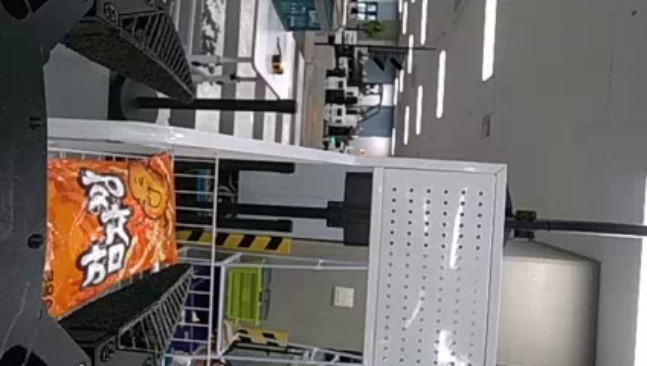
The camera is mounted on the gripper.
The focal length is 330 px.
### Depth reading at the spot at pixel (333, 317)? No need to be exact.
7 feet.

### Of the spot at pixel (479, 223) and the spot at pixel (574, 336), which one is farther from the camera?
The spot at pixel (574, 336).

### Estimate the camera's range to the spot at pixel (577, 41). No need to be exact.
8 feet.

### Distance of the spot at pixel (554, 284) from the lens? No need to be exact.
7 feet.

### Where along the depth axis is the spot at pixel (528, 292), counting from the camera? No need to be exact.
7 feet.

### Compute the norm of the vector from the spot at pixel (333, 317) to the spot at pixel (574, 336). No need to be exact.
5 feet.

